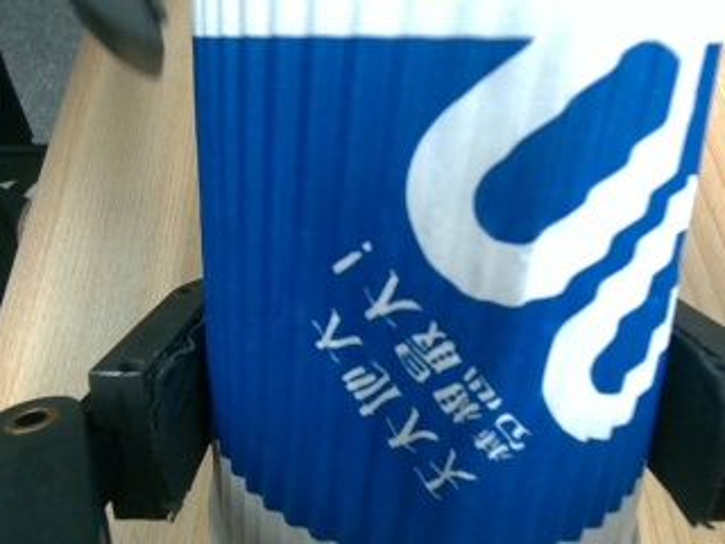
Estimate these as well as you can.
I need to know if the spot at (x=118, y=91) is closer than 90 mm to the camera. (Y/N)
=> N.
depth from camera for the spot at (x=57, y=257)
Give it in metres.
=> Its depth is about 0.156 m.
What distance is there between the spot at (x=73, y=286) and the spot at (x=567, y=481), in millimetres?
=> 148 mm
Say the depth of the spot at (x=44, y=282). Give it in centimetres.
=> Somewhere near 15.2 cm.
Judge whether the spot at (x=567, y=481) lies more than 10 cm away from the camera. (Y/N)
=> N.
